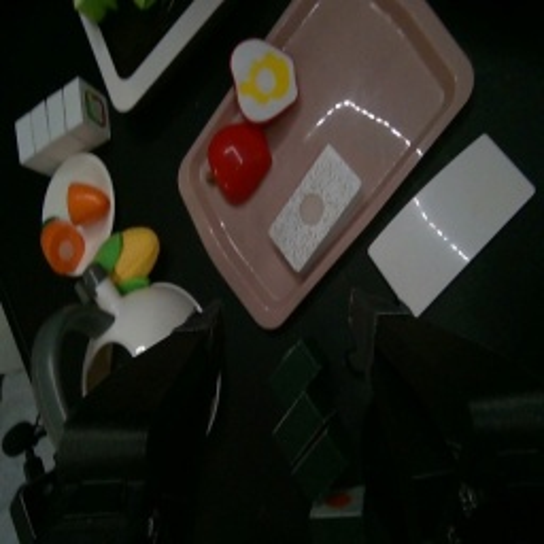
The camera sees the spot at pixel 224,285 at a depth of 29.2 cm.
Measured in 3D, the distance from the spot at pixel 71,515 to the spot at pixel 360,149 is 24.6 cm.
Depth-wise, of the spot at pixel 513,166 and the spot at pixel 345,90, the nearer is the spot at pixel 513,166.
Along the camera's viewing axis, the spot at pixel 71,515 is 6.6 cm out.
